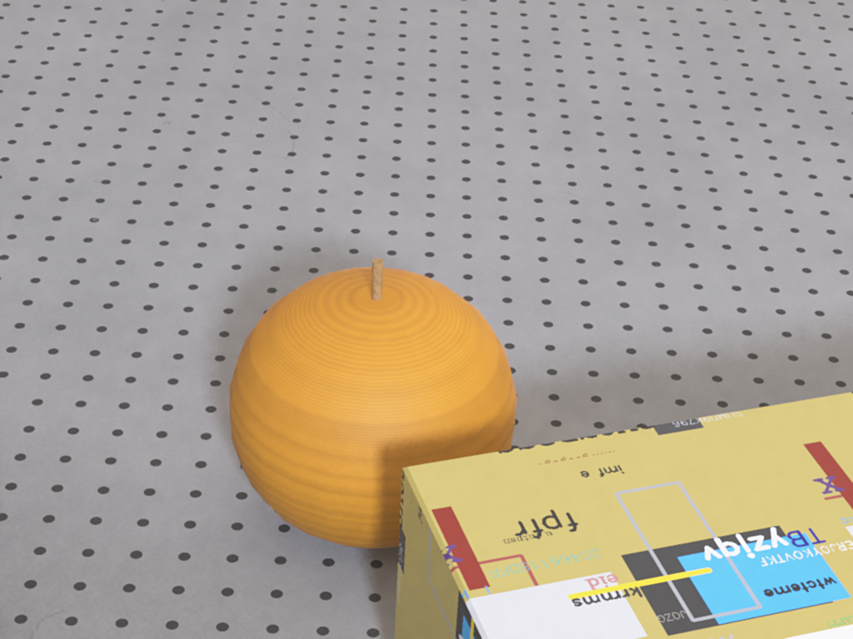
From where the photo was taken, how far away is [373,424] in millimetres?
395

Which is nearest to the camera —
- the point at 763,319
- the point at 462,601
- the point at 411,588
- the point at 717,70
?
the point at 462,601

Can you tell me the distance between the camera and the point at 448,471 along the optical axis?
35.9 cm

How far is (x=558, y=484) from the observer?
0.357 metres

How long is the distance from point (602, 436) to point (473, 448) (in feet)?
0.144

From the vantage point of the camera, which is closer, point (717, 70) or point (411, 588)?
point (411, 588)

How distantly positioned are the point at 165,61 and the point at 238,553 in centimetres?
26.4

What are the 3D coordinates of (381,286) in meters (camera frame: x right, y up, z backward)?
(-0.010, 0.008, -0.408)

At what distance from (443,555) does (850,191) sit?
296 mm

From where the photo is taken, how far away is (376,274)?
40.6 cm

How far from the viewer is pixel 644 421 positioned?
1.578ft

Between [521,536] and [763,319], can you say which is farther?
[763,319]

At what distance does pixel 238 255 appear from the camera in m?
0.540

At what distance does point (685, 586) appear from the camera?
33.4 cm

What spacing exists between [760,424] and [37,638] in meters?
0.170

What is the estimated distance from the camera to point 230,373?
1.610 ft

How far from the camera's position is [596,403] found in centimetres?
48.6

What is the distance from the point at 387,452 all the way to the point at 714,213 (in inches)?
8.39

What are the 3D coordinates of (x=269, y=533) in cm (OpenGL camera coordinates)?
(-3.9, -5.3, -43.7)

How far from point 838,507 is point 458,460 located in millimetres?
77

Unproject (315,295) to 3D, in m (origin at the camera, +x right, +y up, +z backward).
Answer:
(-0.026, 0.006, -0.414)

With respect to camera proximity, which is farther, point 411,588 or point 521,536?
point 411,588

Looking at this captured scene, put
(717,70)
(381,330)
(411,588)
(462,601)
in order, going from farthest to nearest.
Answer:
(717,70), (381,330), (411,588), (462,601)
